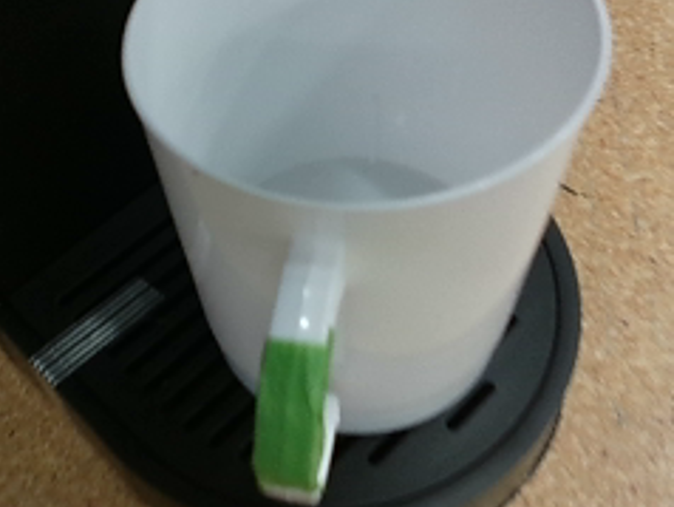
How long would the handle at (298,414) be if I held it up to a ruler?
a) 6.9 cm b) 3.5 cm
b
